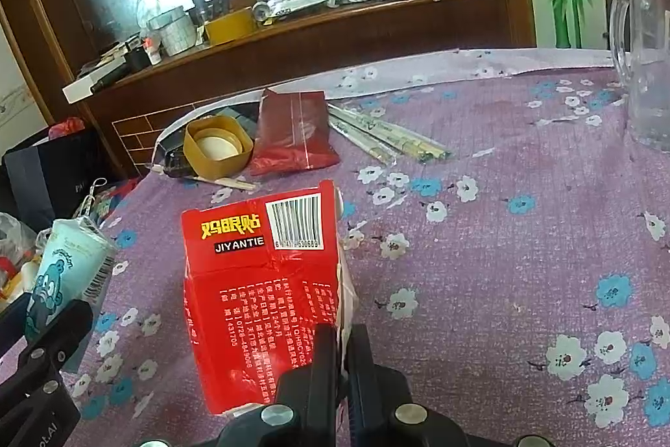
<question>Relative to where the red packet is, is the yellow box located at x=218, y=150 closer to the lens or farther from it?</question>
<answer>farther</answer>
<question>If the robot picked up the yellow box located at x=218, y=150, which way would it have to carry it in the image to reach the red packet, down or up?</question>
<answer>down</answer>
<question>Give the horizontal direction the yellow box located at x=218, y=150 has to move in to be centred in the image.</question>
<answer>right</answer>
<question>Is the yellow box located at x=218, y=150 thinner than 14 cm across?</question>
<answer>yes</answer>
